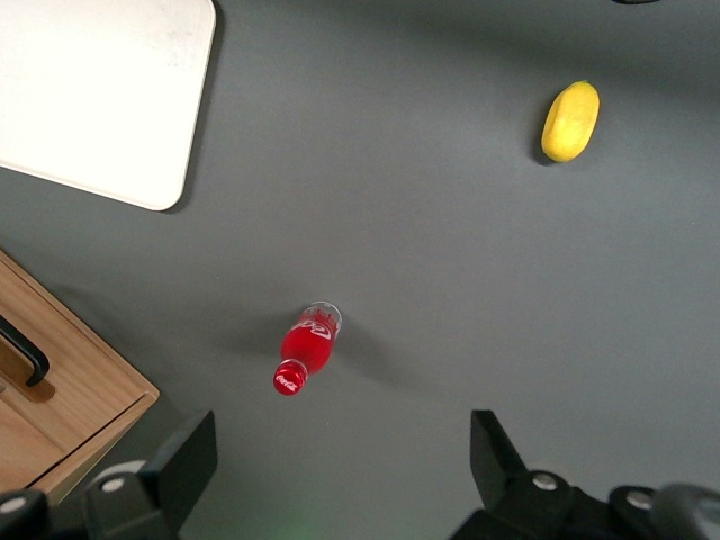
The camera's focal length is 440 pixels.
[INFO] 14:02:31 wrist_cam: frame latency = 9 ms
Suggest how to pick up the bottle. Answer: Grip gently around its middle.
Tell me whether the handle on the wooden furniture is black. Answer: Yes, the handle is black.
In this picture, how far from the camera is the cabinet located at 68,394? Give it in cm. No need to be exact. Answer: 49
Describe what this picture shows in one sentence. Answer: A gray surface holds a small red bottle, a yellow oblong object, a white board-like item and a wooden piece with a black handle, with black gripper parts at the bottom edge.
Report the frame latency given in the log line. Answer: 9 ms
